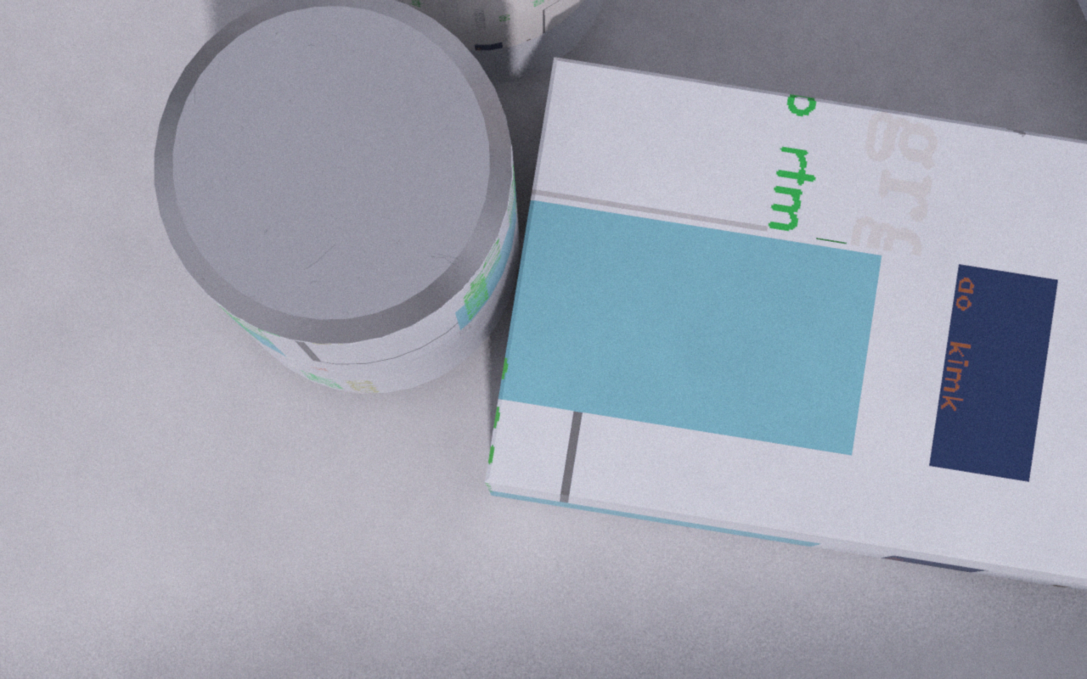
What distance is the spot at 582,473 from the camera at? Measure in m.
0.565
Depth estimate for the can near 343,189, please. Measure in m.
0.512
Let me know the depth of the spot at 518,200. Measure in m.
0.635
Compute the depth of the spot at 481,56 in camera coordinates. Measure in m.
0.604
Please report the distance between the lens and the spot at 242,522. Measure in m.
0.628
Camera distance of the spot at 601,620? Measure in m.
0.625
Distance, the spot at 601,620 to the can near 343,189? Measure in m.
0.153
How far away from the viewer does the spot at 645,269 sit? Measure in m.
0.569
